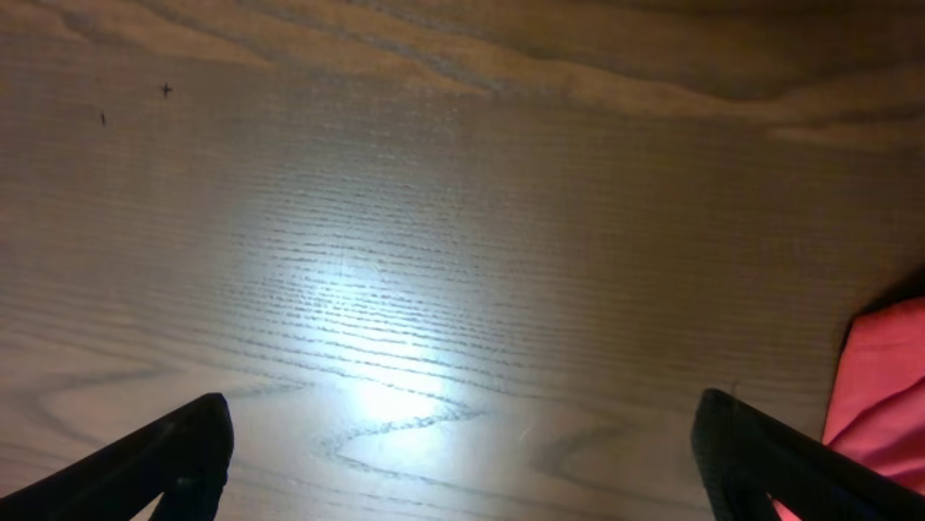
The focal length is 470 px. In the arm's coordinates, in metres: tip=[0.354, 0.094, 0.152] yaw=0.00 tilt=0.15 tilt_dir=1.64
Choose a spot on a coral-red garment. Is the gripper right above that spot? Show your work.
Coral-red garment: pixel (875, 420)
Where the gripper would land: (462, 239)
Gap right in the image ≈ 0.241 m
Gap up in the image ≈ -0.105 m
Image right, in the arm's axes = (cos(yaw), sin(yaw)) = (cos(0.00), sin(0.00)) = (1.000, 0.000)
Image up, in the arm's axes = (-sin(yaw), cos(yaw)) = (0.000, 1.000)
Move = gap right × image right + gap up × image up = 0.241 × (1.000, 0.000) + (-0.105) × (0.000, 1.000) = (0.241, -0.105) m
New position = tip + move = (0.354, 0.094) + (0.241, -0.105) = (0.595, -0.011) m
Length of the move = √(0.241² + (-0.105)²) = 0.263 m
Lined up (within 0.02 m)? 0.263 ≥ 0.02, so no
